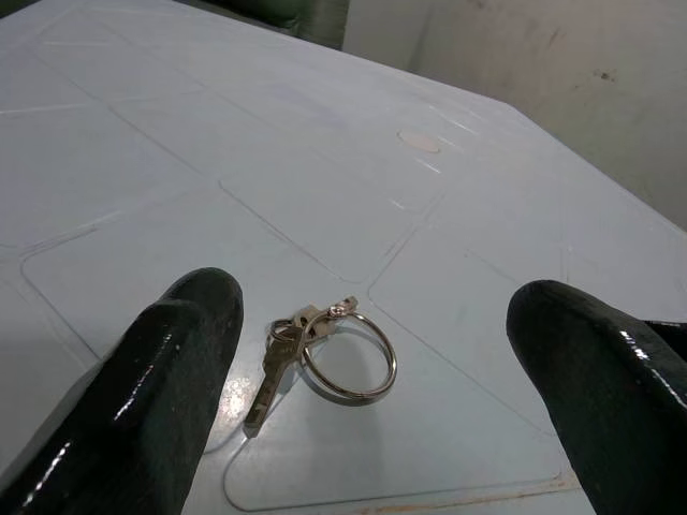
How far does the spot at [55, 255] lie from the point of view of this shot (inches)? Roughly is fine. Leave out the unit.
6
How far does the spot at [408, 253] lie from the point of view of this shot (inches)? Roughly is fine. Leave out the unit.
10
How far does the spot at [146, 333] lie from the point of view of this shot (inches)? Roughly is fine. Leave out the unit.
3
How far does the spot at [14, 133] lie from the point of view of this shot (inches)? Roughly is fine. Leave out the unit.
9
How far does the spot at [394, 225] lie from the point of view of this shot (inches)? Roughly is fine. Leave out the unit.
11
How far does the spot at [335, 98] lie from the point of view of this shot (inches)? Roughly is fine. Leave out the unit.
20
